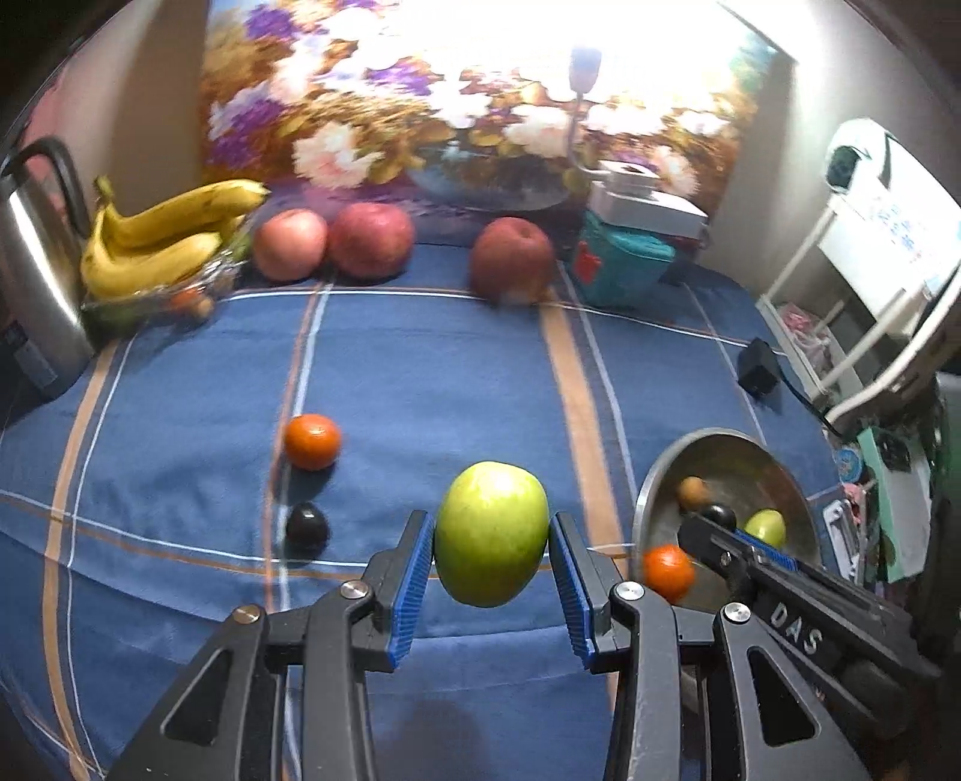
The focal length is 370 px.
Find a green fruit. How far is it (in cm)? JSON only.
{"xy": [492, 519], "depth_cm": 10.9}
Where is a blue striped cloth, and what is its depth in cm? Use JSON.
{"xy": [195, 510], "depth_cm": 17.8}
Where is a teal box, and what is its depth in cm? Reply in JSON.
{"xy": [615, 264], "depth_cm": 31.1}
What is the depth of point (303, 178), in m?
0.27
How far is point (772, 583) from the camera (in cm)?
11.4
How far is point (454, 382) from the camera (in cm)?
26.6
